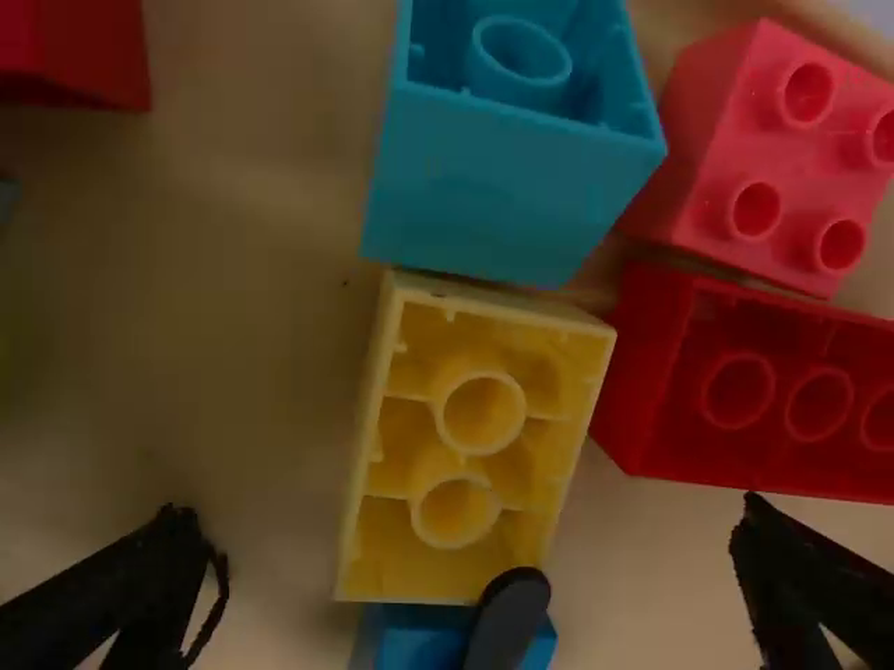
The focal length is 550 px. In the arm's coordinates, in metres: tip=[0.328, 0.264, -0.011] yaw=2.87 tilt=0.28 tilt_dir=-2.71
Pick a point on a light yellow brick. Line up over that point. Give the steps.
Light yellow brick: at (470, 434)
Where the gripper would land: (461, 538)
Gap right in the image ≈ 0.000 m
Gap up in the image ≈ 0.023 m
Image right, in the arm's axes = (cos(yaw), sin(yaw)) = (cos(2.87), sin(2.87)) = (-0.963, 0.268)
Image up, in the arm's axes = (-sin(yaw), cos(yaw)) = (-0.268, -0.963)
Move = gap right × image right + gap up × image up = 0.000 × (-0.963, 0.268) + 0.023 × (-0.268, -0.963) = (-0.006, -0.022) m
Goal = tip + move = (0.328, 0.264) + (-0.006, -0.022) = (0.322, 0.242) m
Length of the move = √((-0.006)² + (-0.022)²) = 0.023 m
Lined up before moving (within 0.02 m)? 0.023 ≥ 0.02, so no
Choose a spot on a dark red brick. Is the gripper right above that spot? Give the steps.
Dark red brick: at (755, 391)
Where the gripper would land: (461, 538)
Gap right in the image ≈ 0.050 m
Gap up in the image ≈ 0.025 m
Image right, in the arm's axes = (cos(yaw), sin(yaw)) = (cos(2.87), sin(2.87)) = (-0.963, 0.268)
Image up, in the arm's axes = (-sin(yaw), cos(yaw)) = (-0.268, -0.963)
Move = gap right × image right + gap up × image up = 0.050 × (-0.963, 0.268) + 0.025 × (-0.268, -0.963) = (-0.055, -0.011) m
Goal = tip + move = (0.328, 0.264) + (-0.055, -0.011) = (0.273, 0.253) m
Length of the move = √((-0.055)² + (-0.011)²) = 0.056 m
Lined up (within 0.02 m)? 0.056 ≥ 0.02, so no
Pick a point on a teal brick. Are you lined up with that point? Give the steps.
Teal brick: at (482, 211)
Where the gripper would land: (461, 538)
Gap right in the image ≈ 0.001 m
Gap up in the image ≈ 0.056 m
Image right, in the arm's axes = (cos(yaw), sin(yaw)) = (cos(2.87), sin(2.87)) = (-0.963, 0.268)
Image up, in the arm's axes = (-sin(yaw), cos(yaw)) = (-0.268, -0.963)
Move = gap right × image right + gap up × image up = 0.001 × (-0.963, 0.268) + 0.056 × (-0.268, -0.963) = (-0.016, -0.054) m
Goal = tip + move = (0.328, 0.264) + (-0.016, -0.054) = (0.312, 0.210) m
Length of the move = √((-0.016)² + (-0.054)²) = 0.056 m
Lined up (within 0.02 m)? 0.056 ≥ 0.02, so no
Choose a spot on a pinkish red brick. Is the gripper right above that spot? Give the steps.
Pinkish red brick: at (796, 168)
Where the gripper would land: (461, 538)
Gap right in the image ≈ 0.050 m
Gap up in the image ≈ 0.062 m
Image right, in the arm's axes = (cos(yaw), sin(yaw)) = (cos(2.87), sin(2.87)) = (-0.963, 0.268)
Image up, in the arm's axes = (-sin(yaw), cos(yaw)) = (-0.268, -0.963)
Move = gap right × image right + gap up × image up = 0.050 × (-0.963, 0.268) + 0.062 × (-0.268, -0.963) = (-0.065, -0.046) m
Goal = tip + move = (0.328, 0.264) + (-0.065, -0.046) = (0.263, 0.218) m
Length of the move = √((-0.065)² + (-0.046)²) = 0.080 m
Lined up (within 0.02 m)? 0.080 ≥ 0.02, so no
